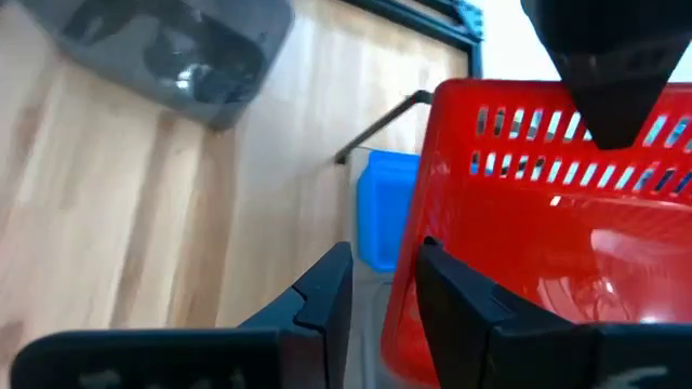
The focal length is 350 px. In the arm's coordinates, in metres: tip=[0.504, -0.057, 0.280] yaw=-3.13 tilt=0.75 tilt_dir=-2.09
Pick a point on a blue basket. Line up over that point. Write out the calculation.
Blue basket: pixel (395, 189)
Where the gripper would land: (245, 280)
Gap right in the image ≈ 0.146 m
Gap up in the image ≈ 0.100 m
Image right, in the arm's axes = (cos(yaw), sin(yaw)) = (cos(-3.13), sin(-3.13)) = (-1.000, -0.012)
Image up, in the arm's axes = (-sin(yaw), cos(yaw)) = (0.012, -1.000)
Move = gap right · image right + gap up · image up = 0.146 · (-1.000, -0.012) + 0.100 · (0.012, -1.000) = (-0.145, -0.102) m
Target = tip + move = (0.504, -0.057) + (-0.145, -0.102) = (0.359, -0.159) m
Length of the move = √((-0.145)² + (-0.102)²) = 0.177 m
Lined up already (within 0.02 m)? 0.177 ≥ 0.02, so no
